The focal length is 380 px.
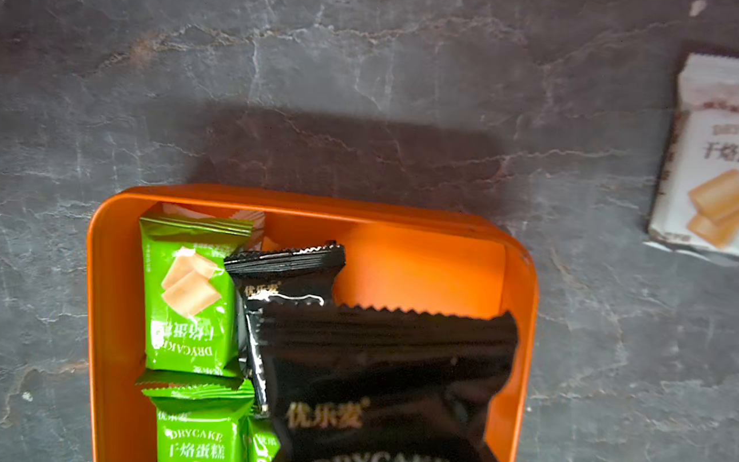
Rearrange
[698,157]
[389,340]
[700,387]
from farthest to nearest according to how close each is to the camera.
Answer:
[700,387] > [698,157] > [389,340]

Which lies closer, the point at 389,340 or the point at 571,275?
the point at 389,340

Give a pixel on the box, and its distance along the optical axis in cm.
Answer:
(99, 326), 17.8 cm

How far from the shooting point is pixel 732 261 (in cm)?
17.8

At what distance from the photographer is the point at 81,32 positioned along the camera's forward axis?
21.6 centimetres

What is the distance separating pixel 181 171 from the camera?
0.719 feet

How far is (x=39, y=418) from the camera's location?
0.823 feet

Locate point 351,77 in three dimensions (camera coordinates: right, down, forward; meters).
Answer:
(-0.009, -0.074, 0.202)

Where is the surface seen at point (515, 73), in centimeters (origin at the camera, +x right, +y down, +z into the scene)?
(7.3, -7.3, 19.3)

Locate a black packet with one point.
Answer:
(389, 385)

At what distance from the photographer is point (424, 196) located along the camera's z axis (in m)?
0.205

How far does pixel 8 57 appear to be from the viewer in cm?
22.3

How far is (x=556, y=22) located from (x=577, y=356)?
16.0cm

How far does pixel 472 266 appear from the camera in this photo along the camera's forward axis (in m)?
0.205

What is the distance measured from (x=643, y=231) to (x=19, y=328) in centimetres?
36.7

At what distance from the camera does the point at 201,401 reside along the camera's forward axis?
8.02 inches

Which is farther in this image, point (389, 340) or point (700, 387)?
point (700, 387)

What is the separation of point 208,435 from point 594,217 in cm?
22.7

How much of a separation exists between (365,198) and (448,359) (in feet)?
0.450
